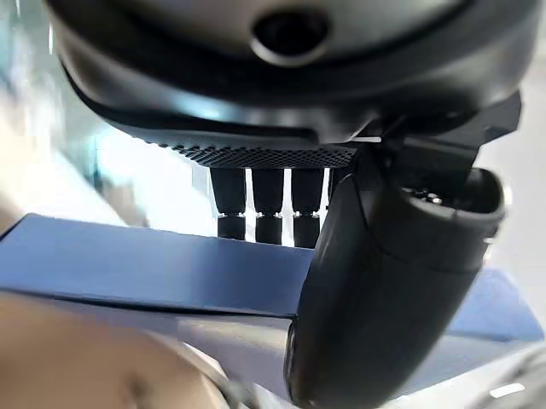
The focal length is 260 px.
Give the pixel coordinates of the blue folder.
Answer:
[145,268]

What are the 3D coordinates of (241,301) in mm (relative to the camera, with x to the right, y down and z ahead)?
(-17, 34, 102)

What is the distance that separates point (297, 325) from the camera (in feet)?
0.29

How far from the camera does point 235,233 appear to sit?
0.15 m

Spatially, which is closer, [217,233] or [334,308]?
[334,308]

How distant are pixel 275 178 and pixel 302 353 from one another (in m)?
0.08

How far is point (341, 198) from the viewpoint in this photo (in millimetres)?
63

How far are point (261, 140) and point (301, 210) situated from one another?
75mm

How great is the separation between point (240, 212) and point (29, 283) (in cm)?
9.1

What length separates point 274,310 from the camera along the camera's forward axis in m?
0.10

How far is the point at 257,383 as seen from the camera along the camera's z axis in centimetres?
11.1

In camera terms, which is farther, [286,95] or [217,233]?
[217,233]

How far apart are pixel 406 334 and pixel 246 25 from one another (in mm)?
71

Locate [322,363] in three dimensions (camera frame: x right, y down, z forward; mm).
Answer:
(11, 43, 75)

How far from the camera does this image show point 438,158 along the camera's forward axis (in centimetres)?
5.1

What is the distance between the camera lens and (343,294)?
62 mm

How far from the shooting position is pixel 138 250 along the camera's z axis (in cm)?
11.3

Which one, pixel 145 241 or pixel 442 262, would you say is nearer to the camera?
pixel 442 262
